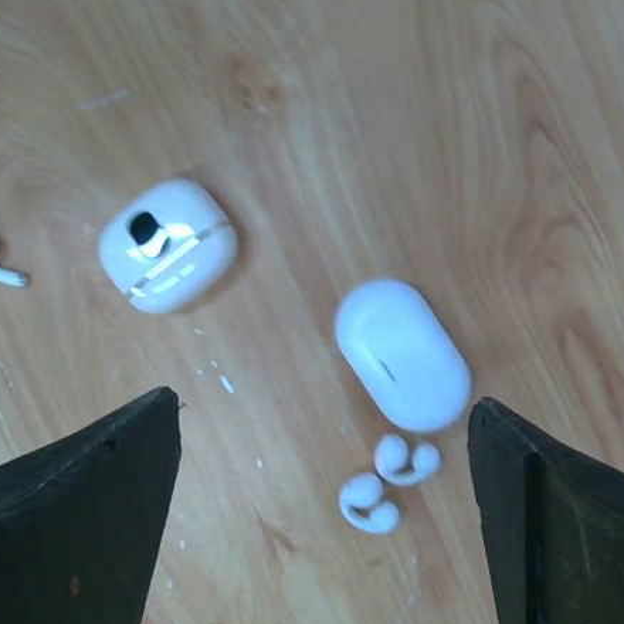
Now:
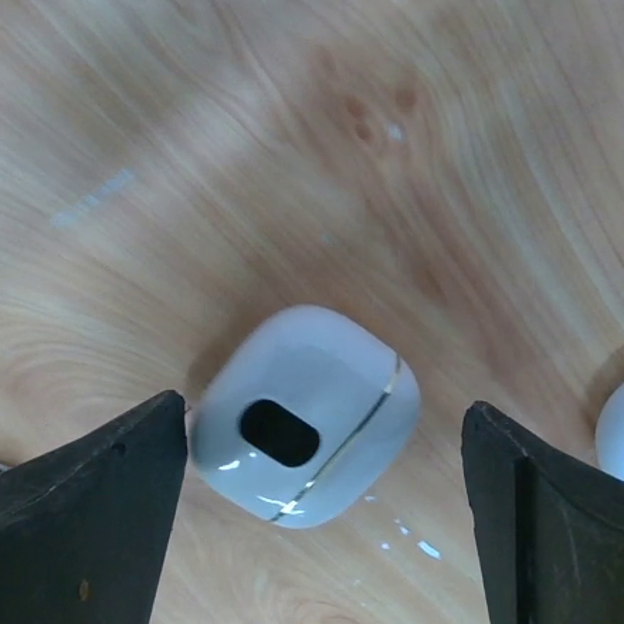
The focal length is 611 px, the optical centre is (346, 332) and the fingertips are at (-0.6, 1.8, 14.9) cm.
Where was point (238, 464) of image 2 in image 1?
[120, 248]
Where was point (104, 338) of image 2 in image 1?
[80, 177]
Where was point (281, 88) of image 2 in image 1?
[212, 71]
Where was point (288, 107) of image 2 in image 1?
[213, 81]
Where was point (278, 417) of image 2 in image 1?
[150, 224]
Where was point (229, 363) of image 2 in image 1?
[136, 200]
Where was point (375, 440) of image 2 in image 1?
[198, 262]
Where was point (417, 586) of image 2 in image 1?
[214, 415]
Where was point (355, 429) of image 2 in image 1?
[188, 245]
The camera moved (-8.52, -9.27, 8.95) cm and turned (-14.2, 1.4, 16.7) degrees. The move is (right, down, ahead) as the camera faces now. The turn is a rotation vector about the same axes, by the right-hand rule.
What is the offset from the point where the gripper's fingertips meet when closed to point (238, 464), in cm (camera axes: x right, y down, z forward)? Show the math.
Match in image 1: (120, 248)
Lens distortion: small
Without the rotation = (120, 248) rotated by (14.2, -1.4, -16.7) degrees = (52, 163)
Parallax in y = 163 - 464 = -301 px
Pixels from centre = 163 - 332 = -169 px
Depth = (focal length · move down - pixels from centre · move ahead) / parallax = (611 · (-9.27) - (-169) · 8.95) / (-301) = (-5663.97 - (-1512.55)) / (-301) = -4151.42 / (-301) = 13.8 cm
Right of the camera = (x - centre x) · depth / focal length = (238 - 346) · 13.8 / 611 = -2.4 cm
Down from the camera = (y - centre y) · depth / focal length = (464 - 332) · 13.8 / 611 = 3.0 cm
From the fingertips = (right, down, depth) - fingertips = (-2.4, 3.0, 13.8) - (-0.6, 1.8, 14.9) = (-1.8, 1.2, -1.1) cm
Would the fingertips close on that exact spot? yes
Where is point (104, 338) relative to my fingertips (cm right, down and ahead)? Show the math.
Match in image 1: (80, 177)
Lens distortion: small
Without the rotation = (80, 177) rotated by (14.2, -1.4, -16.7) degrees = (-21, 99)
Parallax in y = 99 - 338 = -239 px
Pixels from centre = 99 - 332 = -233 px
Depth = (focal length · move down - pixels from centre · move ahead) / parallax = (611 · (-9.27) - (-233) · 8.95) / (-239) = (-5663.97 - (-2085.35)) / (-239) = -3578.62 / (-239) = 15.0 cm
Right of the camera = (x - centre x) · depth / focal length = (104 - 346) · 15.0 / 611 = -5.9 cm
Down from the camera = (y - centre y) · depth / focal length = (338 - 332) · 15.0 / 611 = 0.1 cm
From the fingertips = (right, down, depth) - fingertips = (-5.9, 0.1, 15.0) - (-0.6, 1.8, 14.9) = (-5.3, -1.7, 0.1) cm
Would the fingertips close on that exact spot? no
